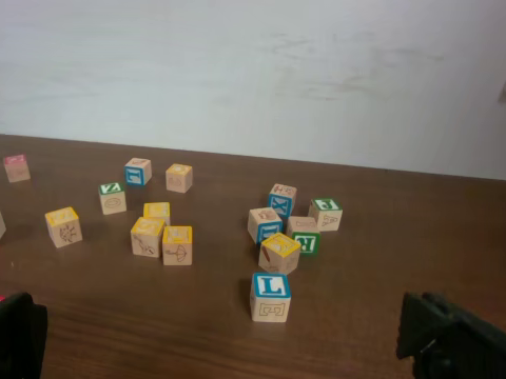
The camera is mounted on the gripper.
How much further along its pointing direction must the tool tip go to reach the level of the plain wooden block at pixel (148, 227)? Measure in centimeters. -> roughly 25.0 cm
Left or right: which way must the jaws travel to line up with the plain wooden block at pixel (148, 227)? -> left
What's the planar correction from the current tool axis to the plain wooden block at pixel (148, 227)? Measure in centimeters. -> left: 6.3 cm; down: 12.3 cm
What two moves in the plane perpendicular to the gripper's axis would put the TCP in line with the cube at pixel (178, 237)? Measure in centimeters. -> left: 2.9 cm; down: 12.6 cm
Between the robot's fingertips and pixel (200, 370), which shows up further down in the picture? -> pixel (200, 370)
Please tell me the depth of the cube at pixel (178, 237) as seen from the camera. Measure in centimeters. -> roughly 36.2 cm
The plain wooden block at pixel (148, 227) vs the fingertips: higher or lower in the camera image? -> higher
